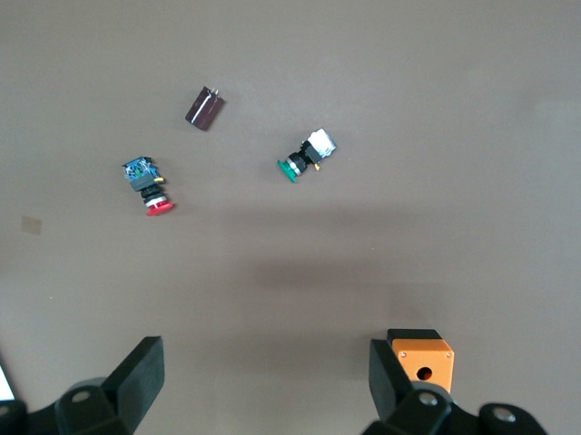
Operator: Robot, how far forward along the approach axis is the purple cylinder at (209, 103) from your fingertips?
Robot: Approx. 32.4 centimetres.
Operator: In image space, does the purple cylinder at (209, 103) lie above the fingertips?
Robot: Yes.
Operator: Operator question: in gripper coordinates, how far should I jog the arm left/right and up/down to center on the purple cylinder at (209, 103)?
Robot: 9.7 centimetres to the left, 17.6 centimetres up.
